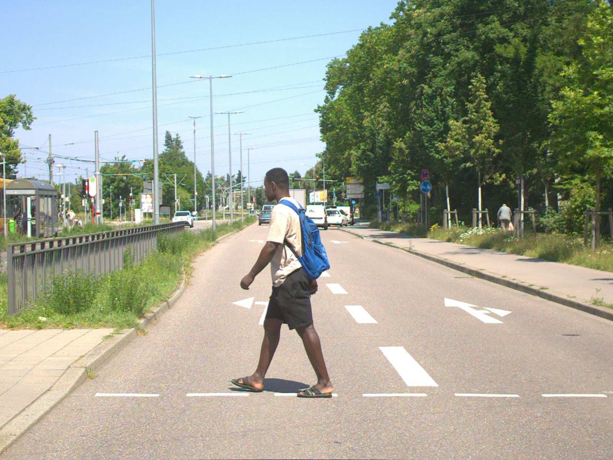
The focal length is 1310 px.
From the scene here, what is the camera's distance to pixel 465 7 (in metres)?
60.2

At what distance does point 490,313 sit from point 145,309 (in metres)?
5.14

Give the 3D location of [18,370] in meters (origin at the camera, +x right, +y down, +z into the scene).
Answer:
(-2.49, 1.20, 11.30)

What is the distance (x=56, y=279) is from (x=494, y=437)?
10.4 meters

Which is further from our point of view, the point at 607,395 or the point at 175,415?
the point at 607,395

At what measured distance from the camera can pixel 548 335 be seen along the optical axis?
1557cm

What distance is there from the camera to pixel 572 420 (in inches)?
364

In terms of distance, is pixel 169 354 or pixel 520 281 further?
pixel 520 281

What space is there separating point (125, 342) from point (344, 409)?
4.26m

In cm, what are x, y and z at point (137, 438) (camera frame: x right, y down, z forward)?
(-110, 134, 852)

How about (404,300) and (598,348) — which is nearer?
(598,348)

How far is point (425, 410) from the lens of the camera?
32.1ft

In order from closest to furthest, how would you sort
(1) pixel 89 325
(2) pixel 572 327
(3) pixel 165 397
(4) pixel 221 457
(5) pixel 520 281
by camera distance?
(4) pixel 221 457, (3) pixel 165 397, (1) pixel 89 325, (2) pixel 572 327, (5) pixel 520 281

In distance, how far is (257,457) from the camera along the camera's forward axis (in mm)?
7921

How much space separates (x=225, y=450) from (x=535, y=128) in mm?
34560

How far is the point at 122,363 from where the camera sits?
12507 mm

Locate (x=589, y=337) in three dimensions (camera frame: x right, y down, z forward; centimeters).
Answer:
(330, 124, 1534)

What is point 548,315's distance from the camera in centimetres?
1841

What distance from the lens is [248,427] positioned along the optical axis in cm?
896

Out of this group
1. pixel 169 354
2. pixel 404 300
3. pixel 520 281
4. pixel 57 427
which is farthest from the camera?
pixel 520 281

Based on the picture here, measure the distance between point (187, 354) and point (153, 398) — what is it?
2.97 meters

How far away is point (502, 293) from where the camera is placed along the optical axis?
23131 mm

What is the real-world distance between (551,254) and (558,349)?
2119 cm
